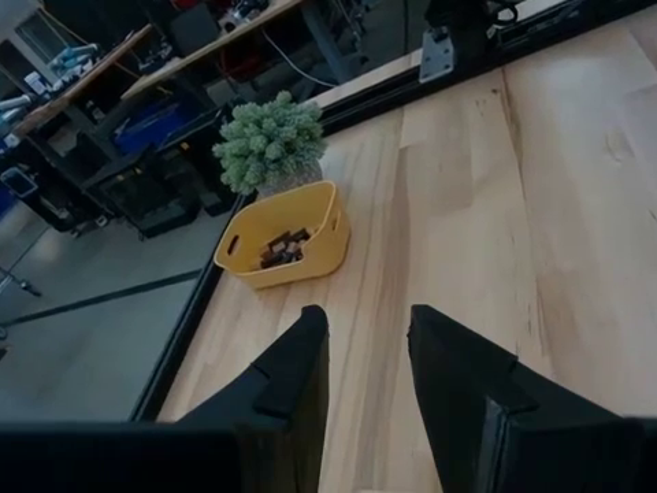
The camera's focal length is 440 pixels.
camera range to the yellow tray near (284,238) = 556 millimetres
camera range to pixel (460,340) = 84 millimetres
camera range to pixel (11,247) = 4168 millimetres
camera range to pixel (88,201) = 3665 millimetres
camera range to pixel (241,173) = 560 millimetres
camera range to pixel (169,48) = 3049 millimetres
